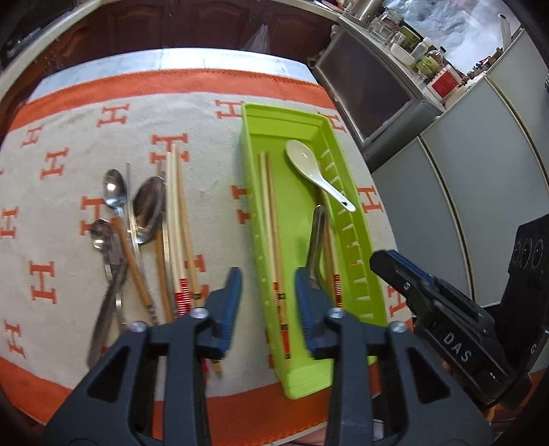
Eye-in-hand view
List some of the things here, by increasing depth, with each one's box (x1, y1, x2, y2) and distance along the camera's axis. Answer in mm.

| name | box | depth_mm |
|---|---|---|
| metal spoon | [90, 219, 127, 332] | 155 |
| wooden chopstick | [110, 216, 154, 312] | 159 |
| metal spoon | [133, 176, 165, 245] | 172 |
| metal spoon | [103, 169, 127, 221] | 174 |
| wooden chopstick | [176, 150, 203, 307] | 175 |
| wooden chopstick | [317, 188, 342, 308] | 216 |
| wooden chopstick | [259, 152, 291, 366] | 231 |
| green plastic tray | [241, 103, 387, 399] | 256 |
| metal spoon | [285, 140, 356, 212] | 258 |
| clear plastic bag | [240, 24, 269, 54] | 722 |

